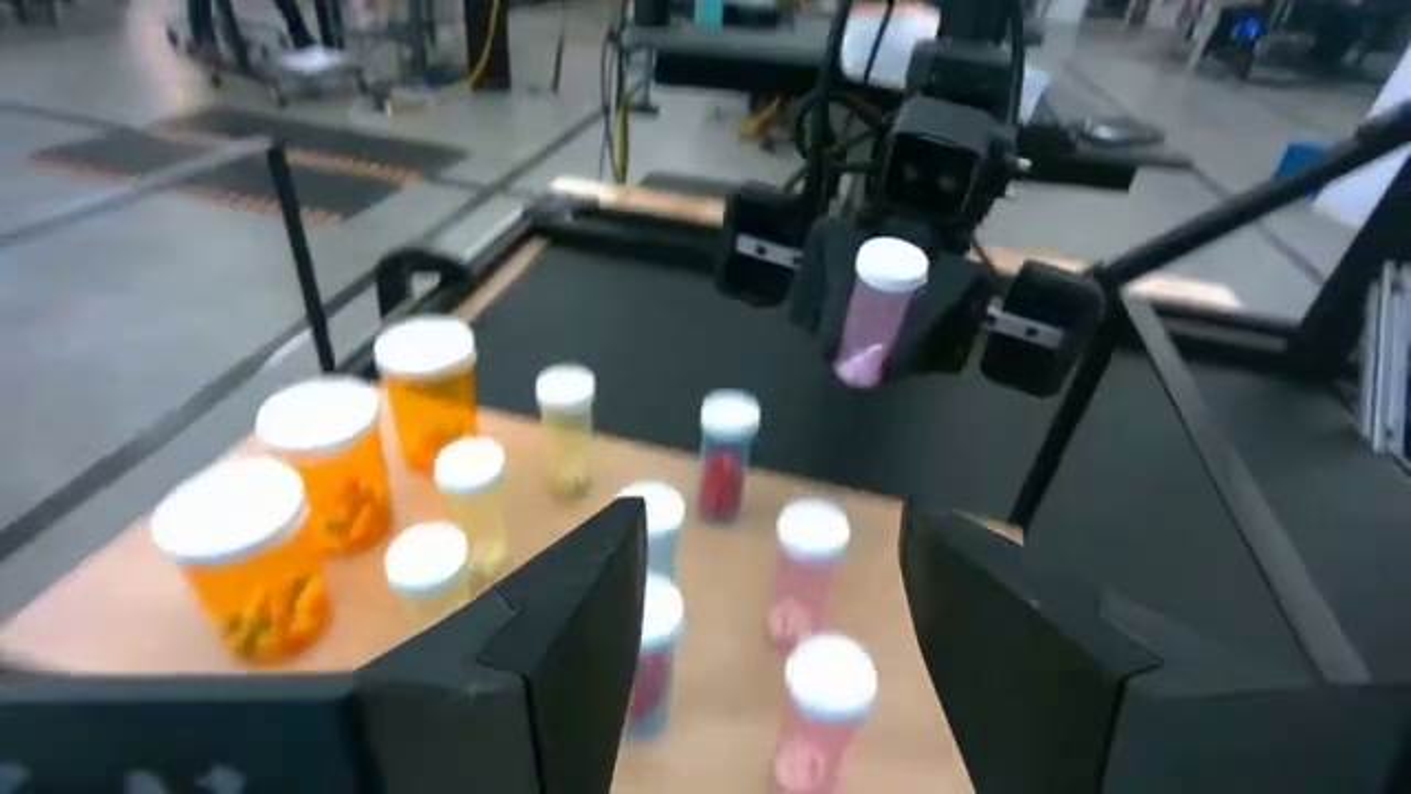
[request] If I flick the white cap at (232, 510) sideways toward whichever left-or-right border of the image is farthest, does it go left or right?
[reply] right
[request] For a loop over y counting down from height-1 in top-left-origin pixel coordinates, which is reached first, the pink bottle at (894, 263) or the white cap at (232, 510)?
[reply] the white cap
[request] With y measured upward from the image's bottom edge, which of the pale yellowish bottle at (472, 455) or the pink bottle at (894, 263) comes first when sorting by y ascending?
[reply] the pale yellowish bottle
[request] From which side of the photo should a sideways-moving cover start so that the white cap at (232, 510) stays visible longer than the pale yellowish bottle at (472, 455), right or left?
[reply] right
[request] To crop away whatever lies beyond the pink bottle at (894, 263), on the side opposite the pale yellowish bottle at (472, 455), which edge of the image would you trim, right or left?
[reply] right
